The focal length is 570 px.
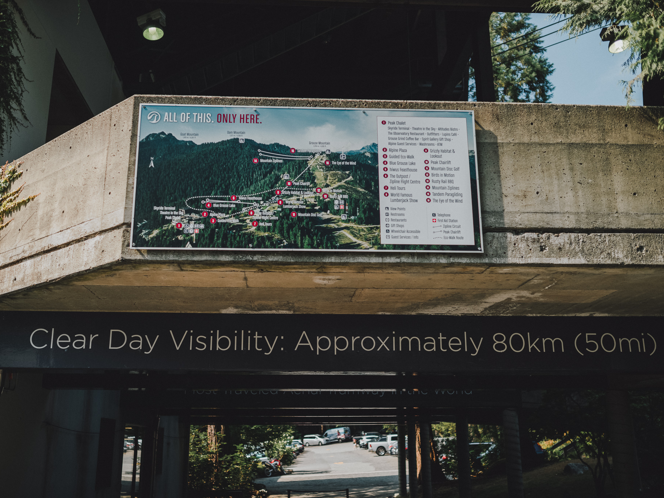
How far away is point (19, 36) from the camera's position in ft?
24.7

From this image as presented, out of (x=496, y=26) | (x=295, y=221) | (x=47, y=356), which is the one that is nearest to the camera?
(x=295, y=221)

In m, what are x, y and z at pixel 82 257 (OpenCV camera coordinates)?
(-2.36, 0.08, 5.34)

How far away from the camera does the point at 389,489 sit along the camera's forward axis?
24517 mm

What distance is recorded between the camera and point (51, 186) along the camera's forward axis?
586 centimetres

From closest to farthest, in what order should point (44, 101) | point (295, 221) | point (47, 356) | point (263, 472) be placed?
point (295, 221), point (47, 356), point (44, 101), point (263, 472)

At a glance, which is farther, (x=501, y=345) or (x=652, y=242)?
(x=501, y=345)

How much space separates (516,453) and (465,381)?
6.62 meters

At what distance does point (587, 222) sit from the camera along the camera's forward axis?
17.9 ft

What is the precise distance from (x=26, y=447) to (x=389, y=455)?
3610 centimetres

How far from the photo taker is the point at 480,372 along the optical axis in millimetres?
6919

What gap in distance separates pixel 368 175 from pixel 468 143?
1016 mm

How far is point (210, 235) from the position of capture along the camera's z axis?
5.17 metres

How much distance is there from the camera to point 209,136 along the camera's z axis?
5474 mm

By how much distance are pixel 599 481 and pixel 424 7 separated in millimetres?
11717

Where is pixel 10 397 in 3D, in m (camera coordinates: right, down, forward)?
(-4.70, 2.17, 8.24)

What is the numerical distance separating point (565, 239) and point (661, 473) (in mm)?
11234

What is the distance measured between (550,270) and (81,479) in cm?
1022

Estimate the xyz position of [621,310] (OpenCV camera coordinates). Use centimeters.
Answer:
(346, 74, 692)

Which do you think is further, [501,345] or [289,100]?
[501,345]

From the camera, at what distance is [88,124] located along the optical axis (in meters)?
5.78

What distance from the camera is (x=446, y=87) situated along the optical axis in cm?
1237

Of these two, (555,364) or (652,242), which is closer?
(652,242)
